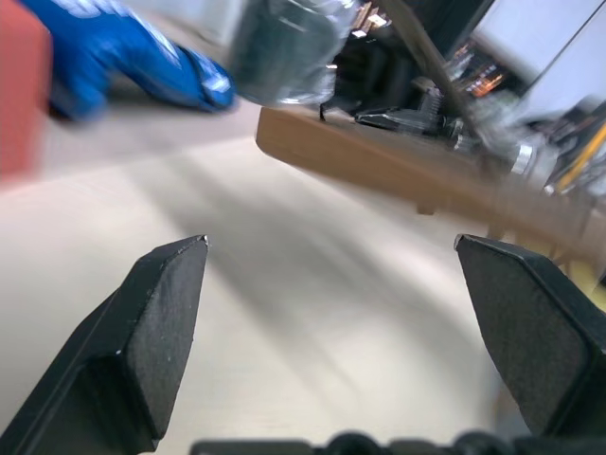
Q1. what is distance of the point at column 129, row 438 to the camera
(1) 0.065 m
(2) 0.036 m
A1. (1)

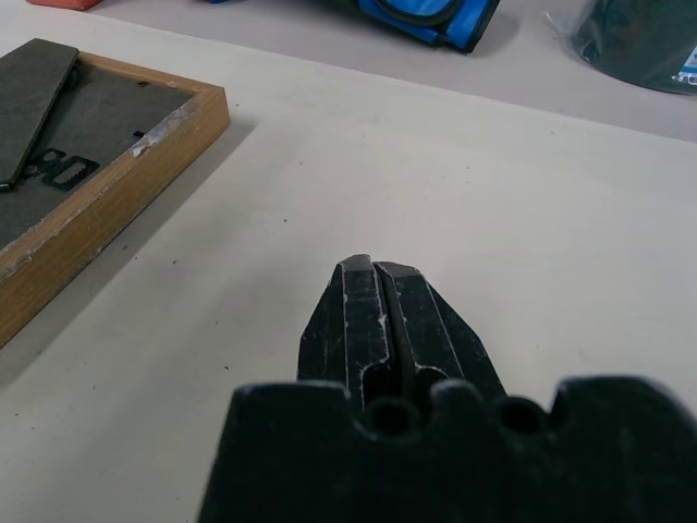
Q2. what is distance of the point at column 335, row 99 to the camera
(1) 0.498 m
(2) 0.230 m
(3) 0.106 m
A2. (2)

